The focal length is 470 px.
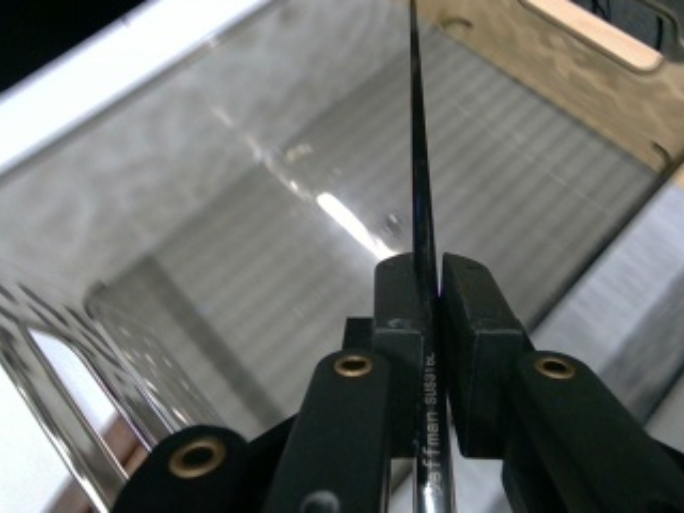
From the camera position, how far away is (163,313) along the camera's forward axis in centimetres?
21.6

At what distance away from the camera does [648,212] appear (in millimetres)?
209

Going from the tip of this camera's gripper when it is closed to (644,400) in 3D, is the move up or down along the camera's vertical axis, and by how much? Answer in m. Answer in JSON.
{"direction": "down", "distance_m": 0.052}

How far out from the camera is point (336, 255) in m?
0.218

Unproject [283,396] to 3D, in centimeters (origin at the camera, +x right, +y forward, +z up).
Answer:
(-2.4, 19.5, -5.8)

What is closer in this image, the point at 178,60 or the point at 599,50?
the point at 178,60

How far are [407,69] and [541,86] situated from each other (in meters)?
0.074

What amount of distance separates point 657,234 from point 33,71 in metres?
0.364

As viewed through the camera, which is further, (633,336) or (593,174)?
(593,174)

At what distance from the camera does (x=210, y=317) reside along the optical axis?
8.38 inches

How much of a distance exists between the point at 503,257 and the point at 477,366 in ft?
0.483

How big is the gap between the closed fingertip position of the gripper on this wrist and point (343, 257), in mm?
107

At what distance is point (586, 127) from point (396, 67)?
107 millimetres

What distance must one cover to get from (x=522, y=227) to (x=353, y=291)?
0.085 m

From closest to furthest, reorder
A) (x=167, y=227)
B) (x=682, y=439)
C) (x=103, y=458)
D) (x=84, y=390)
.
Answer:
(x=103, y=458), (x=682, y=439), (x=84, y=390), (x=167, y=227)

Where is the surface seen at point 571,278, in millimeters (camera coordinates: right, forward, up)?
(103, 200, -10)

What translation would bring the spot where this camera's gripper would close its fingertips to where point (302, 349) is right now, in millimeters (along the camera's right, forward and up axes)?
(-35, 91, -33)

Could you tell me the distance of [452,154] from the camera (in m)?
0.233

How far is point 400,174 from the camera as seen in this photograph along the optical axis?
0.231 meters

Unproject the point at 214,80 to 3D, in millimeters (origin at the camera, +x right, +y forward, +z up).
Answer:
(-51, 192, 71)

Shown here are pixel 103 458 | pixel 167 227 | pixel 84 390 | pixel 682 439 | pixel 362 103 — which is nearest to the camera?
pixel 103 458

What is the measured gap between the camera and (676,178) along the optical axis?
21.3 centimetres

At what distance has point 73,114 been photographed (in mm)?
269

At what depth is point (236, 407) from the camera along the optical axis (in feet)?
0.645

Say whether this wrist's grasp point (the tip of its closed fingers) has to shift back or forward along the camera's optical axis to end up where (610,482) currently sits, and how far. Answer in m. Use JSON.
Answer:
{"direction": "back", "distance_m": 0.065}

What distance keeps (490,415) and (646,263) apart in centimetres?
17.3

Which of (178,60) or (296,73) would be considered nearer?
(178,60)
